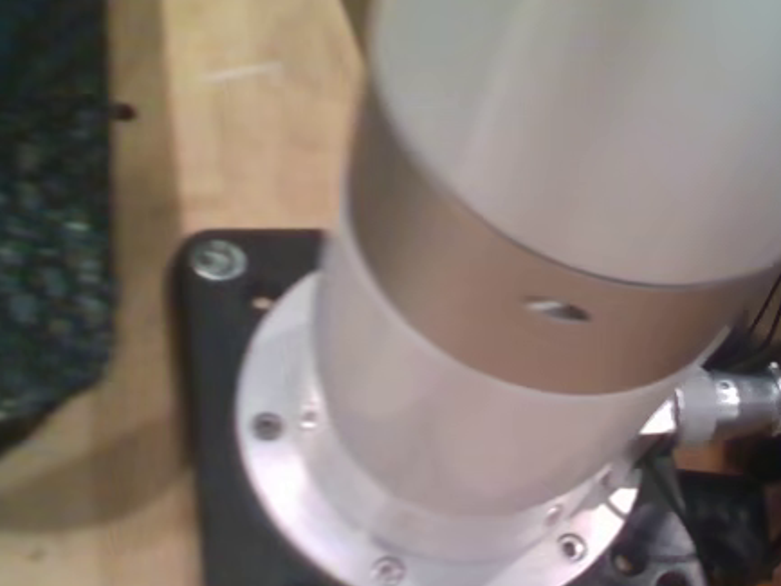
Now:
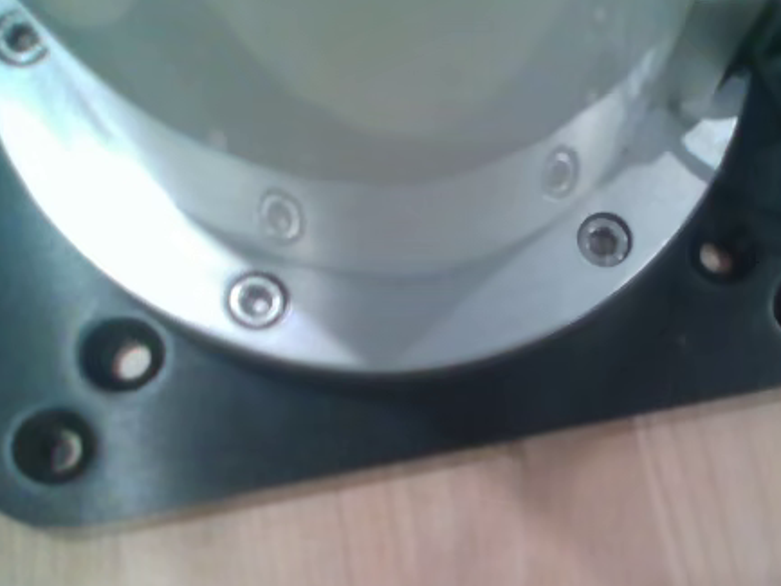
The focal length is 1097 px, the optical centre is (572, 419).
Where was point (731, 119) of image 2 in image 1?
[634, 489]
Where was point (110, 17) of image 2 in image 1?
moved
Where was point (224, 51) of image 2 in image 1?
moved
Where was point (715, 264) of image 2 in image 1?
[623, 566]
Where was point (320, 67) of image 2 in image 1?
moved
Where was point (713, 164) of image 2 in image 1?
[625, 512]
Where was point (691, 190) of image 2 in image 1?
[615, 524]
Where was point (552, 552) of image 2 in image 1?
out of view
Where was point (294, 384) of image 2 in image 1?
out of view
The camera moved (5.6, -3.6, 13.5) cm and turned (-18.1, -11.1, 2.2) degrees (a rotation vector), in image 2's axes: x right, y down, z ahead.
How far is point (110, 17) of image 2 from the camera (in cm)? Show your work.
Same point in image 1: it moved, so can't triangulate
Depth: about 7.6 cm
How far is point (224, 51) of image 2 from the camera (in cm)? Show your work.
Same point in image 1: it moved, so can't triangulate
Depth: about 7.8 cm
